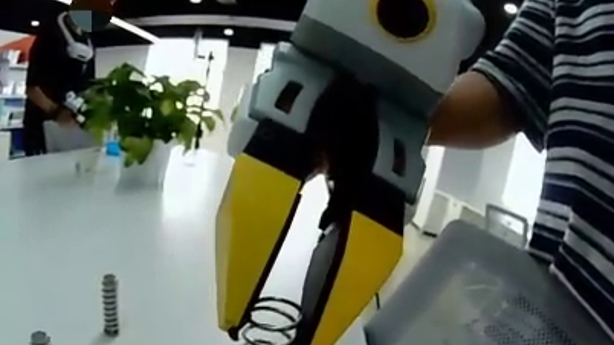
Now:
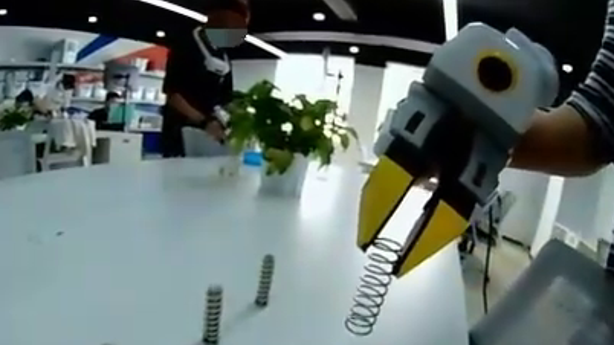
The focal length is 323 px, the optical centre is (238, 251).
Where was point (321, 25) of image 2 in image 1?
[197, 8]
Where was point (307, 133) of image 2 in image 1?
[168, 117]
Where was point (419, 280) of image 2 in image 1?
[299, 271]
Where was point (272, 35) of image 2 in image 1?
[146, 20]
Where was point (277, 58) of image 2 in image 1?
[149, 43]
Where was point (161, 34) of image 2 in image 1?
[35, 23]
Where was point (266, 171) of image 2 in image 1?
[124, 163]
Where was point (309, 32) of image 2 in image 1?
[184, 16]
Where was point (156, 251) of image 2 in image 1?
[0, 275]
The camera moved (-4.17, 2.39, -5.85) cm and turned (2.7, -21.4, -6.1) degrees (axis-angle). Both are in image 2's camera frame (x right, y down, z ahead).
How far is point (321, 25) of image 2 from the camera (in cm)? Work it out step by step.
Match in image 1: (197, 8)
Lens distortion: too large to triangulate
Depth ≈ 348.4 cm
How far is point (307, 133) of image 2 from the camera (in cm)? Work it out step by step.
Match in image 1: (168, 117)
Lens distortion: too large to triangulate
Depth ≈ 80.3 cm
